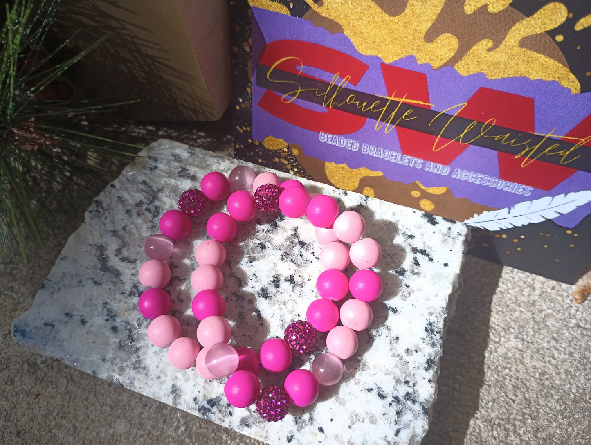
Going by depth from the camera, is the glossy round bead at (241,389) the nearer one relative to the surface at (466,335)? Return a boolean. true
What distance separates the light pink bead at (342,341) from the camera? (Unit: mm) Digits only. 192
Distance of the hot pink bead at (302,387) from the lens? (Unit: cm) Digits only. 18.6
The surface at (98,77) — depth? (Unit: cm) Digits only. 23.4
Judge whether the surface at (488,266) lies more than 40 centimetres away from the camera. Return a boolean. false
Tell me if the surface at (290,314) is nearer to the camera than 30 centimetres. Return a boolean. true
